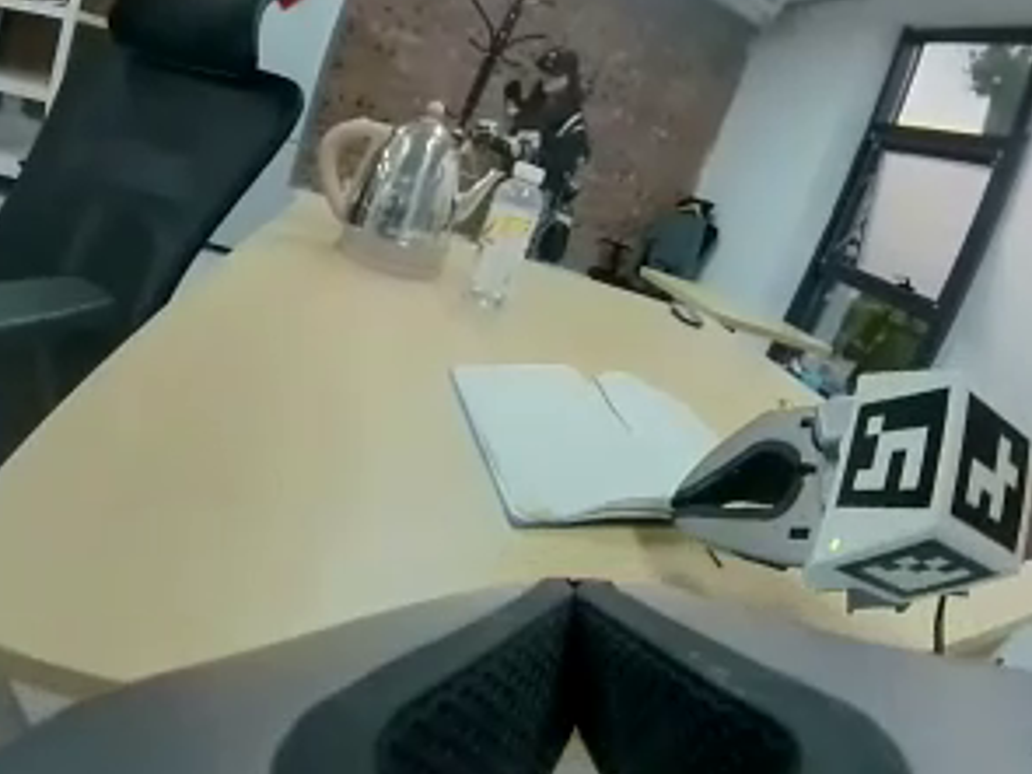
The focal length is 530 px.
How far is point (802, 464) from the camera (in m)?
0.27
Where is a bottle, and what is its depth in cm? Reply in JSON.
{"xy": [516, 208], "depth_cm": 67.5}
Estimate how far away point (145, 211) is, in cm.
64.2
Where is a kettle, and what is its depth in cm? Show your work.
Pixel: (404, 201)
Opposite edges: (326, 134), (461, 222)
Size in pixels = sqrt((461 - 326)^2 + (222 - 134)^2) = 161 px
Actual size: about 22.8 cm
Distance from the camera = focal length * actual size / size in pixels = 530 * 22.8 / 161 = 75.1 cm
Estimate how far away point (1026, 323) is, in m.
1.84
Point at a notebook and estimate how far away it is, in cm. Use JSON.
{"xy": [575, 446], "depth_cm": 42.5}
